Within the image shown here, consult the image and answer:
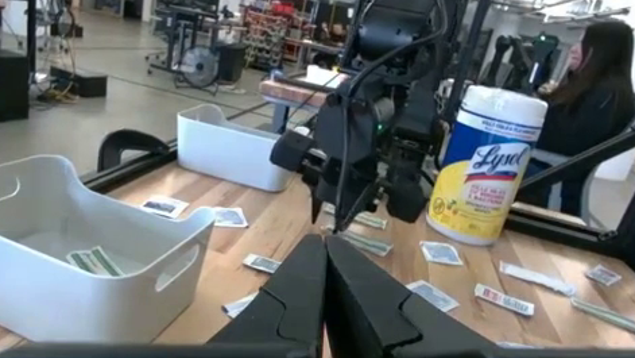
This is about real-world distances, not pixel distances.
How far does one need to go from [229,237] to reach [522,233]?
0.49m

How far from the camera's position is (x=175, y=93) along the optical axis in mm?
4647

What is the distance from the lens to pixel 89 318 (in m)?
0.27

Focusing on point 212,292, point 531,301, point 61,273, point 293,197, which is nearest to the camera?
point 61,273

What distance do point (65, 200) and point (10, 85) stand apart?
3.32m

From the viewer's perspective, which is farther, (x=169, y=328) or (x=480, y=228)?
(x=480, y=228)

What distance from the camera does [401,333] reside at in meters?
0.06

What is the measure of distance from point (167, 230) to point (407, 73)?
0.888 ft

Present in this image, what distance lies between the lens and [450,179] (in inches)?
24.99

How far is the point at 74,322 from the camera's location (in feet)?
0.89

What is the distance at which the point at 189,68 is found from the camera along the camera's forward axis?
4.50 meters

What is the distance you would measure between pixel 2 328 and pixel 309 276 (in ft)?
1.08

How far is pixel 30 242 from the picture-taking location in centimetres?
39.4

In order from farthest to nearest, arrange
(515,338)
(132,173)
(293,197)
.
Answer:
(293,197), (132,173), (515,338)

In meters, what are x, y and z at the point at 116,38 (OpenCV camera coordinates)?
(-2.269, -1.580, 4.794)

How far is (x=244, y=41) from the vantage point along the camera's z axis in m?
4.58

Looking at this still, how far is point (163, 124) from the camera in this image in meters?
3.70

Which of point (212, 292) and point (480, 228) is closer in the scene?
point (212, 292)

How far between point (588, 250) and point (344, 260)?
77.6 centimetres

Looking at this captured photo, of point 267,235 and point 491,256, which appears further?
point 491,256

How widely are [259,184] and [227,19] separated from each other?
13.944 ft

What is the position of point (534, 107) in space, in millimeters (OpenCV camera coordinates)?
(278, -92, 581)

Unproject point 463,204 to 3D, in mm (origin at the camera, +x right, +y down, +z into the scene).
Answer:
(203, 36, 627)
